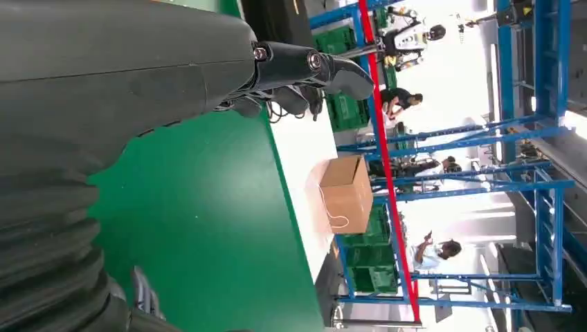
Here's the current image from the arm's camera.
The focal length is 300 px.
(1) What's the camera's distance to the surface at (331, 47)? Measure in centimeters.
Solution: 240.0 cm
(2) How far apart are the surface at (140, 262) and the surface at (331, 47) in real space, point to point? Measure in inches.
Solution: 92.7 in
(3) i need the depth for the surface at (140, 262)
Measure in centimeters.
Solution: 36.9 cm
